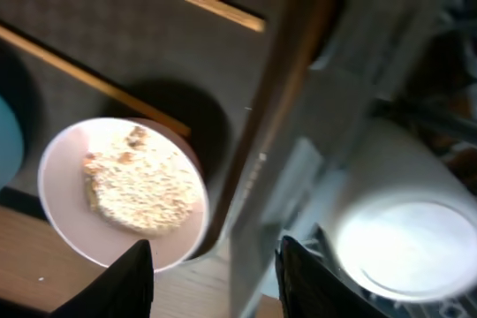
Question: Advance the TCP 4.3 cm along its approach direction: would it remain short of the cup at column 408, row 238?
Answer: No

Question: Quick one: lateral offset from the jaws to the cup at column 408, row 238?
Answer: 8.6 cm to the right

